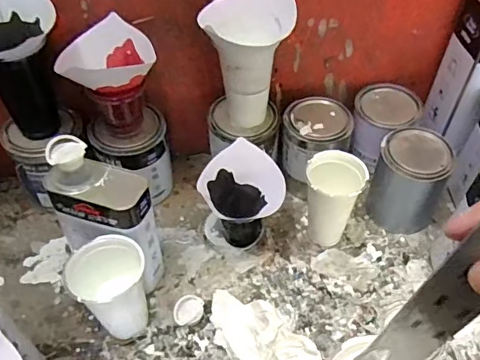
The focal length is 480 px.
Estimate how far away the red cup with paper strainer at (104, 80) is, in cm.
65.7
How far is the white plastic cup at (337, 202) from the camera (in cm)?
70.5
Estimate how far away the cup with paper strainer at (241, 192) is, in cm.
71.1
